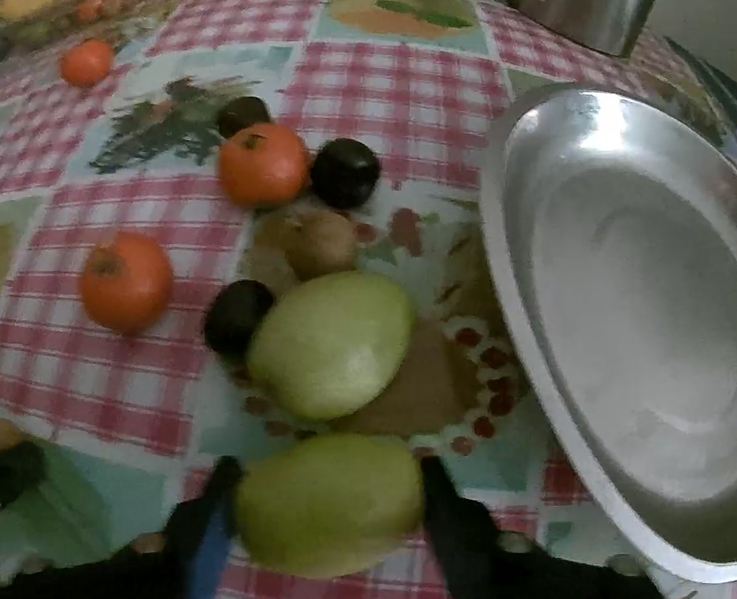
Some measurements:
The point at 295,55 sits 21 cm from the camera.
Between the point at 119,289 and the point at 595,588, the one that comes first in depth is the point at 595,588.
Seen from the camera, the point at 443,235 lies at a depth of 16 cm.
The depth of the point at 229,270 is 15 cm.
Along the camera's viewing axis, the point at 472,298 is 15 cm out.
